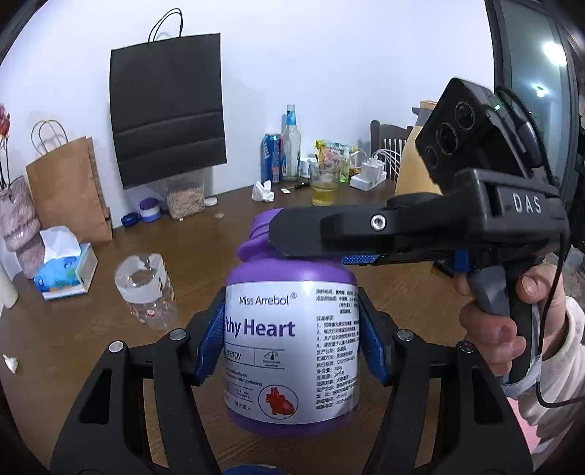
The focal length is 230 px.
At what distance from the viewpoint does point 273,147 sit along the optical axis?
2.219 feet

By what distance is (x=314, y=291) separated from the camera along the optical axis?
0.08 meters

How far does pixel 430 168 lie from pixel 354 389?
0.532 feet

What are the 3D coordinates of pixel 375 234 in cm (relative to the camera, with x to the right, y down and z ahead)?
(2.9, 0.1, 7.2)

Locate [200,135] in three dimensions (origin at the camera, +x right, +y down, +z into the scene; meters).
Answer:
(-0.195, -0.215, 0.433)

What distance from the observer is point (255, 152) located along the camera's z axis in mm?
695

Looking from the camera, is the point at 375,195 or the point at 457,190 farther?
the point at 375,195

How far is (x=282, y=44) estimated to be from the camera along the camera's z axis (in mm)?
541

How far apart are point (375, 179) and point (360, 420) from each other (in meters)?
0.70

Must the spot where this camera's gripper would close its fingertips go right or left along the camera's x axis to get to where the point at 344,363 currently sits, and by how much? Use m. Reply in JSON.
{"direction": "right", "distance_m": 0.021}

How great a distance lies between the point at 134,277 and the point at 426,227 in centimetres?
29.0

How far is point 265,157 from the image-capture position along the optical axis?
697 mm

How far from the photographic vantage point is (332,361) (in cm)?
7.2

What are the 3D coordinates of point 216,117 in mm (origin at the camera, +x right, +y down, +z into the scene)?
(-162, -255, 432)

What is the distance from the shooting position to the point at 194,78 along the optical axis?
0.36 meters

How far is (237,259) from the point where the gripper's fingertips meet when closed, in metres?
0.28

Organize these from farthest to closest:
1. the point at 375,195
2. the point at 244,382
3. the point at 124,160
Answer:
the point at 375,195
the point at 124,160
the point at 244,382

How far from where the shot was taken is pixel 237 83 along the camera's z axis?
540mm

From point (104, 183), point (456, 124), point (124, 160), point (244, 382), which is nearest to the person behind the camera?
point (244, 382)

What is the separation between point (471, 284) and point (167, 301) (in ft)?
1.00

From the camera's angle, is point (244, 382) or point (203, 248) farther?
point (203, 248)

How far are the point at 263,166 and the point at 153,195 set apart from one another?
359 millimetres

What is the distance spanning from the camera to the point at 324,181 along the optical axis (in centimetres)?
56.9

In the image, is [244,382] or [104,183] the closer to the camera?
[244,382]

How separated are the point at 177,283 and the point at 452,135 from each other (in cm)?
39.8

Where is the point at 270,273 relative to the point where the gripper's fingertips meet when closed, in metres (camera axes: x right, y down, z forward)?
(-0.007, -0.020, -0.048)

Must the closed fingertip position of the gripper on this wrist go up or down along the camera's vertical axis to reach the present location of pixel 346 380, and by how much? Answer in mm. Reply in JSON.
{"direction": "down", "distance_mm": 23}
